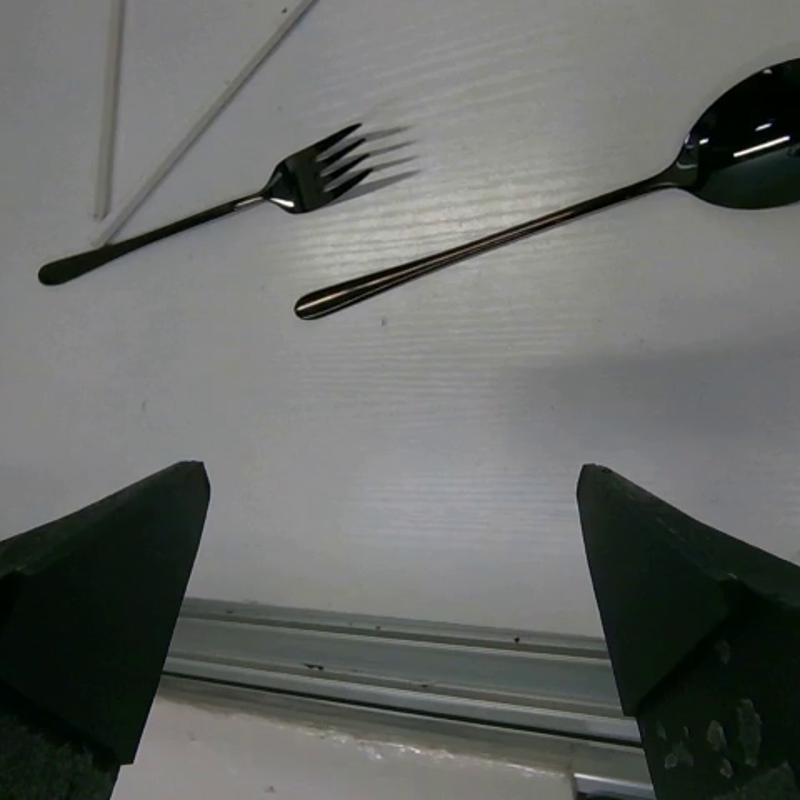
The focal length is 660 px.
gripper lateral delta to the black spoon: 11 cm to the right
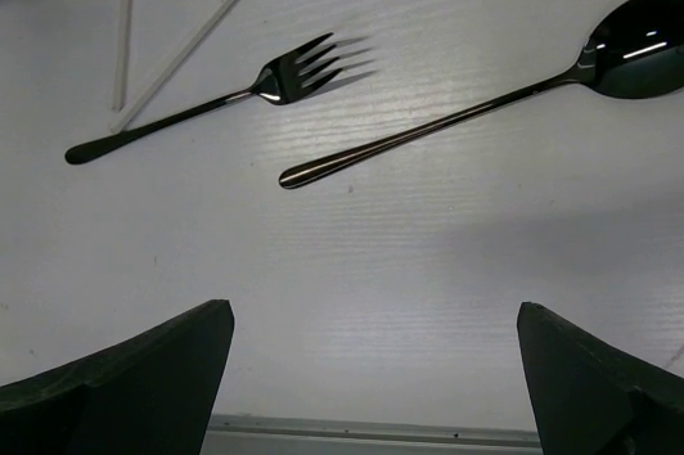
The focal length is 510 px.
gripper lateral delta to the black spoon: 11 cm to the right
